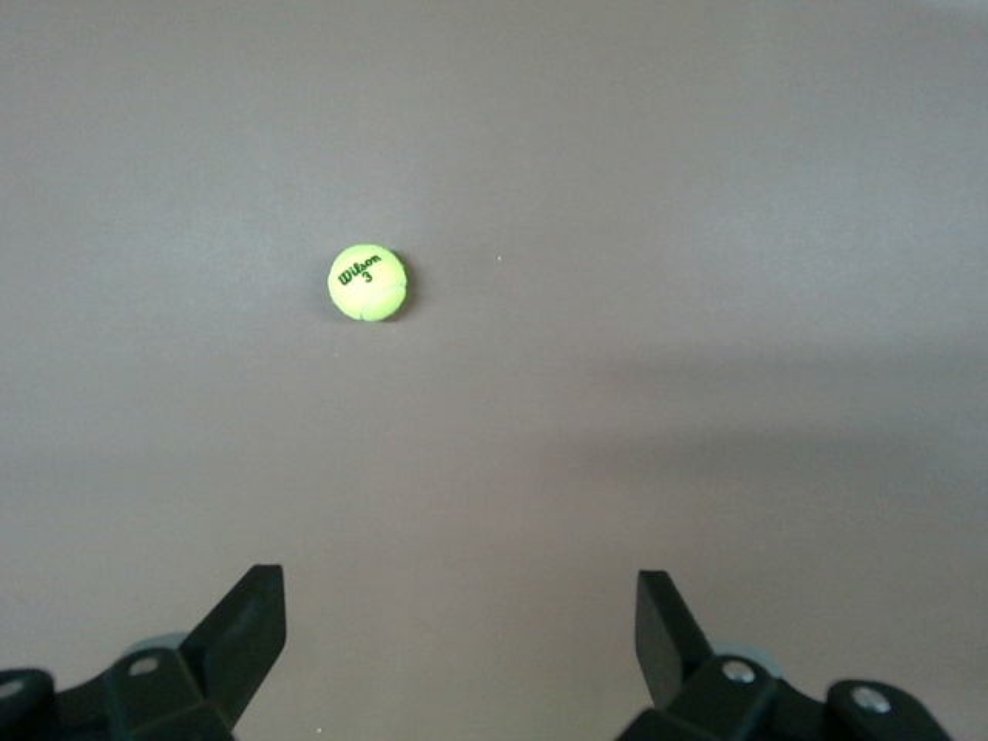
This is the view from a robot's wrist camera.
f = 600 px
The side-to-side move that centers the gripper on the ball is 10.5cm to the left.
The range from the camera to the ball is 51.2cm.
